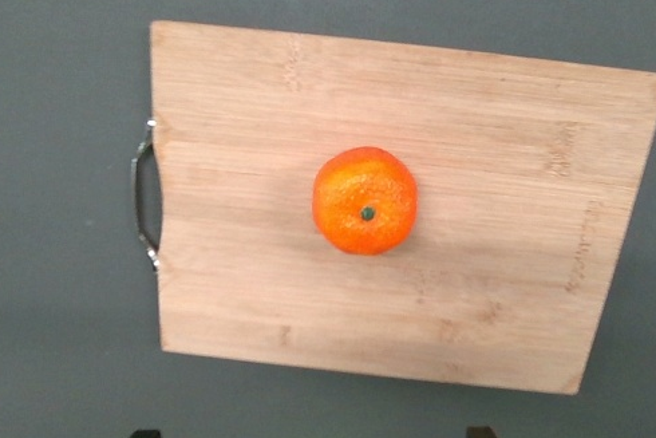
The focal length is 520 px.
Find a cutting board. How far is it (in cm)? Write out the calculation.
Position in the image: (451, 125)
Edges: (161, 185), (624, 234)
Apparent span = √((624 - 161)² + (234 - 185)²) = 466 px
Actual span ≈ 32.6 cm
Depth = focal length × actual span / apparent span = 520 × 32.6 / 466 = 36.4 cm
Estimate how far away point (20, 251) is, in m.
0.394
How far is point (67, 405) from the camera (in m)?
0.441
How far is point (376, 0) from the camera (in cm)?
32.8
